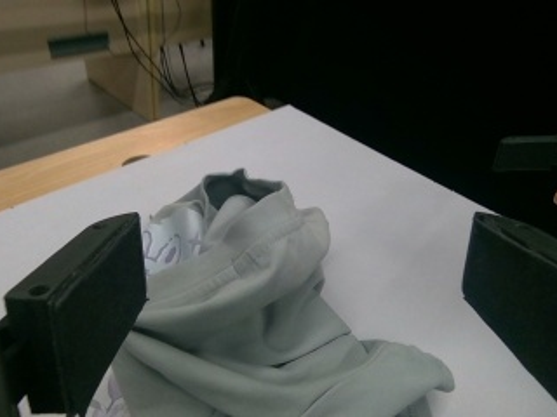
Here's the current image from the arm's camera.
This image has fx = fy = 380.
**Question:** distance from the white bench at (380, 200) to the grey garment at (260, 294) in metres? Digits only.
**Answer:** 0.267

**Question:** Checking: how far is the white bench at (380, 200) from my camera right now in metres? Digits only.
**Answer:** 0.436

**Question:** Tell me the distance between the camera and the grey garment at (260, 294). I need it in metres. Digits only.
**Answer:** 0.208

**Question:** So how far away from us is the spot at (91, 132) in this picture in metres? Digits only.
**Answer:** 1.516

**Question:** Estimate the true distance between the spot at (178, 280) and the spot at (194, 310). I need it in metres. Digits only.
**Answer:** 0.025

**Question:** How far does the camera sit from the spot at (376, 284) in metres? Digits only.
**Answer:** 0.338

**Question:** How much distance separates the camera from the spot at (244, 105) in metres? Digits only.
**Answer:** 0.628

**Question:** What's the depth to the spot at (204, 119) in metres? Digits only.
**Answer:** 0.570

